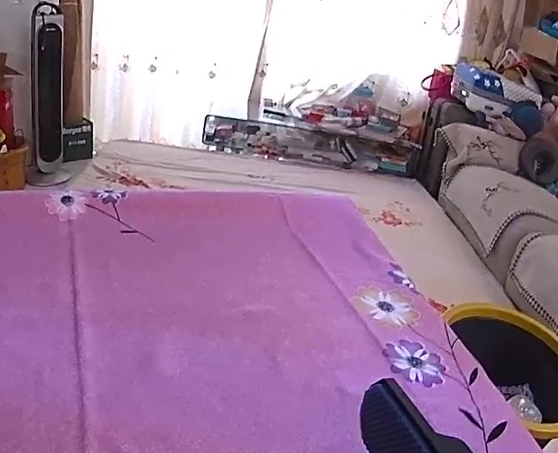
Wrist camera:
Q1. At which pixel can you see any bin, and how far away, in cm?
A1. (550,366), 58 cm

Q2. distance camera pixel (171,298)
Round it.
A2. about 45 cm

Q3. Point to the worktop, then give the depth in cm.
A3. (161,406), 33 cm

